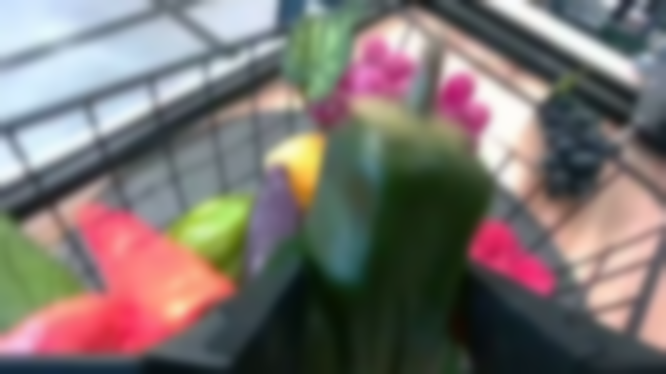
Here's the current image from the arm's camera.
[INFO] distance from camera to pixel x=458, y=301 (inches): 3.7
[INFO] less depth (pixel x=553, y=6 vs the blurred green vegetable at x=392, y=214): blurred green vegetable at x=392, y=214
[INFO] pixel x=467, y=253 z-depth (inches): 3.5
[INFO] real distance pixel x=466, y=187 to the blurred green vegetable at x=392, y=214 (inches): 0.7
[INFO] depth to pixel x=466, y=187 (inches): 3.3
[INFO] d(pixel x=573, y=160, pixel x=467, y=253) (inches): 12.7
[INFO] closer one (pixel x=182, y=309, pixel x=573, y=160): pixel x=182, y=309
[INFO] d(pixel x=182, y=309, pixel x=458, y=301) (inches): 3.3
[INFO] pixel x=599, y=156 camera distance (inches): 14.2
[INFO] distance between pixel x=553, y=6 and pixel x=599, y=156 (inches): 97.7
